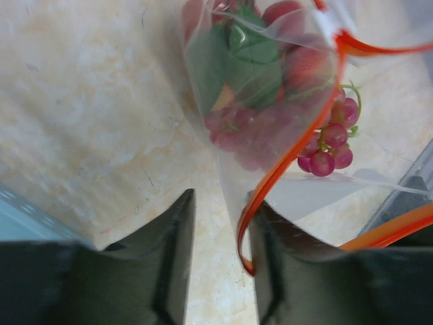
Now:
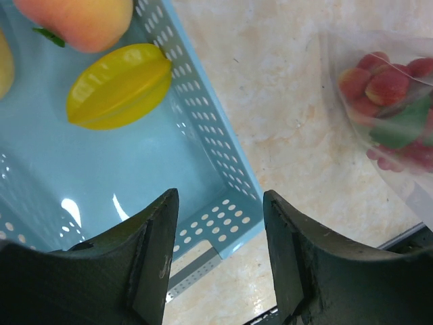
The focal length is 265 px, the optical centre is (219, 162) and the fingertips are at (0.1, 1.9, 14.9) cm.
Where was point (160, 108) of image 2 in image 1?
out of view
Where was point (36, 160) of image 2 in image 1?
out of view
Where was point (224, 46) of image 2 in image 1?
[2, 52]
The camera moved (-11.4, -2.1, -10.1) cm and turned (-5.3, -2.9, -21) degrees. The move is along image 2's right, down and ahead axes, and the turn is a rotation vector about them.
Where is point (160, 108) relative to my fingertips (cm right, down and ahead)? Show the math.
Same point in image 1: out of view, so can't triangulate
Estimated depth ≈ 27.6 cm
Right of the camera ≈ -6.3 cm
Down from the camera ≈ -5.7 cm
From the fingertips = (right, down, depth) - fingertips = (-6.3, -5.7, 27.6) - (0.1, 1.9, 14.9) = (-6.4, -7.6, 12.7) cm
Between the fingers? no
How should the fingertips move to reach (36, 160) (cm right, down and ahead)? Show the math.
Same point in image 1: out of view, so can't triangulate
Estimated depth ≈ 24.3 cm
Right of the camera ≈ -17.1 cm
Down from the camera ≈ -0.3 cm
From the fingertips = (right, down, depth) - fingertips = (-17.1, -0.3, 24.3) - (0.1, 1.9, 14.9) = (-17.2, -2.2, 9.4) cm
Between the fingers? no
